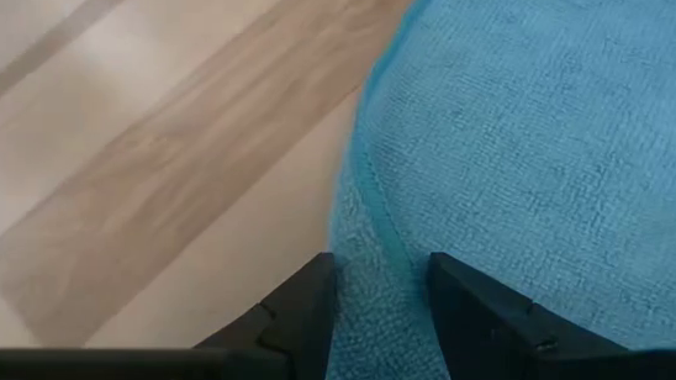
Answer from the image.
If I'm looking through this camera, how far away is the point at (485, 16)?
13.5 cm
What depth would a depth sensor at the camera report for the point at (433, 167)?
11.8 cm
camera distance: the point at (490, 334) less than the point at (160, 106)?
yep
What is the distance between the camera and the point at (179, 82)?
13.5 cm
Depth reading at the point at (355, 375)?
10.2 cm
what depth is the point at (439, 73) at
12.8 cm
